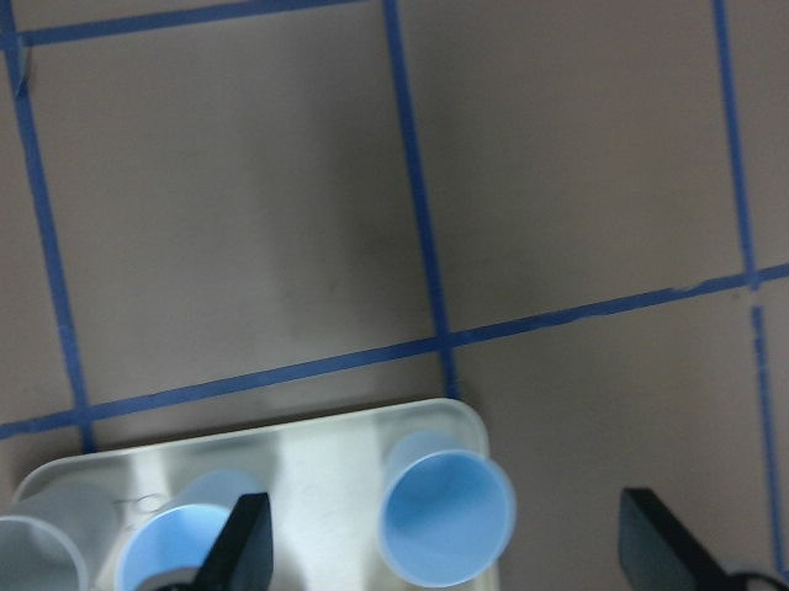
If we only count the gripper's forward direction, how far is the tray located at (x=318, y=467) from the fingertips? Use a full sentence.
In the gripper's forward direction, the gap from the tips to the tray located at (x=318, y=467) measures 227 millimeters.

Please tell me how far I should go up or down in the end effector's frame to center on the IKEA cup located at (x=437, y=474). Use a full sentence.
The up/down move of the end effector in its own frame that lines it up with the IKEA cup located at (x=437, y=474) is 80 millimeters down.

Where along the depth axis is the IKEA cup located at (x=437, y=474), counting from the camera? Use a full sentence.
From where the picture was taken, the IKEA cup located at (x=437, y=474) is about 371 millimeters away.

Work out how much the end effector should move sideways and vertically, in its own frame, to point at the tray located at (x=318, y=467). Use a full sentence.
The sideways and vertical offset from the gripper's axis to the tray located at (x=318, y=467) is 67 millimeters left and 85 millimeters down.

